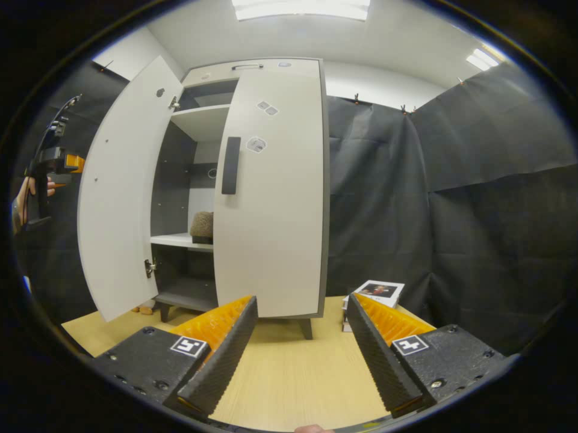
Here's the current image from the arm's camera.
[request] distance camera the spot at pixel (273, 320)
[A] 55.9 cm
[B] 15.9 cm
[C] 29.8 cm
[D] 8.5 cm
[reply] A
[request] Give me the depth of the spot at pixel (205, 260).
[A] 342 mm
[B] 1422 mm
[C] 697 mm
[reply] C
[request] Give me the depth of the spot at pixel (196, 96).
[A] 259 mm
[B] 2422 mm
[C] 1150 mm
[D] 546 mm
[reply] D
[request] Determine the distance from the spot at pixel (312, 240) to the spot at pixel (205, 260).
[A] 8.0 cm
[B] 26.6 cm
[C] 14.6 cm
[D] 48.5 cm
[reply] D
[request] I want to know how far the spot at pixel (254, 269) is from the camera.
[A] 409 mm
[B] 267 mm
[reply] A
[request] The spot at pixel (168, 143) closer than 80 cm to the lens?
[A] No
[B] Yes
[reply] B
